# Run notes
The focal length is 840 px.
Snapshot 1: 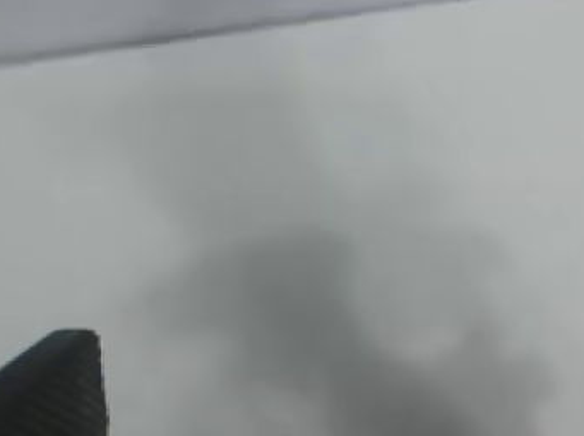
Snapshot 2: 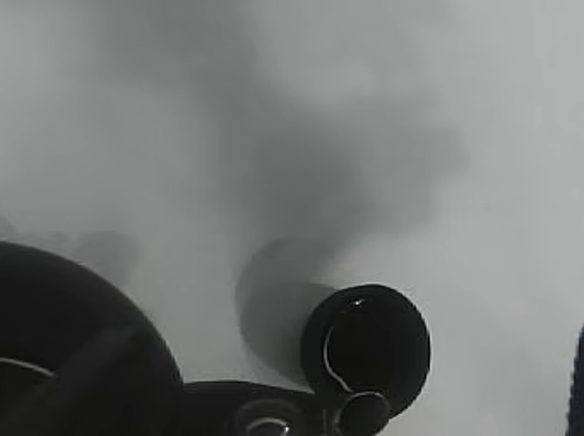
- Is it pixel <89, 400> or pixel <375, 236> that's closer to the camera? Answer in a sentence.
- Of pixel <375, 236> and pixel <89, 400>, the one nearer the lens is pixel <89, 400>.
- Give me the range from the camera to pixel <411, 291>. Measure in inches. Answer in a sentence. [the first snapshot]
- The camera is separated from pixel <411, 291> by 19.2 inches.
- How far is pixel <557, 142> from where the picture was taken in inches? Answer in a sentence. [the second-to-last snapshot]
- Measured from the camera, pixel <557, 142> is 22.2 inches away.
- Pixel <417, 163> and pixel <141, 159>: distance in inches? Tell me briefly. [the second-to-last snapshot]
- Straight-line distance, pixel <417, 163> to pixel <141, 159>: 6.7 inches.
